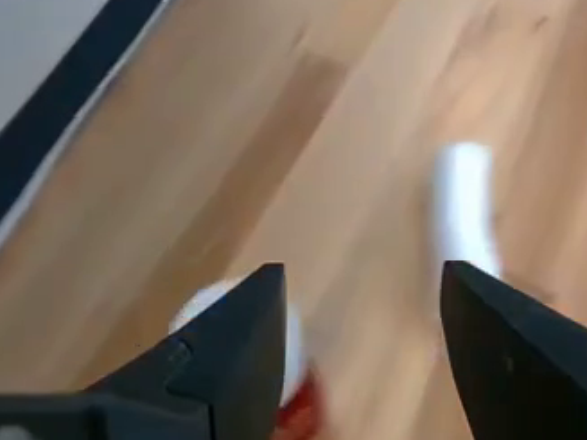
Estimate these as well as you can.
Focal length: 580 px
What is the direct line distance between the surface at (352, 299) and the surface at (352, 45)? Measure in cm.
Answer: 15.9 centimetres
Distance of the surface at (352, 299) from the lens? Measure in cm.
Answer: 25.5 centimetres
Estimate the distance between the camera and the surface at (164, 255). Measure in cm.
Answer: 27.6 centimetres
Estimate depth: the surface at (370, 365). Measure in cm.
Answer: 23.9 centimetres
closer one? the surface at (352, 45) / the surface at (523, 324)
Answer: The surface at (523, 324)
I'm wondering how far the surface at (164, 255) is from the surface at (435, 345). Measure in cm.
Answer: 12.9 centimetres
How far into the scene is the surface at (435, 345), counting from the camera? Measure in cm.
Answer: 24.0 centimetres
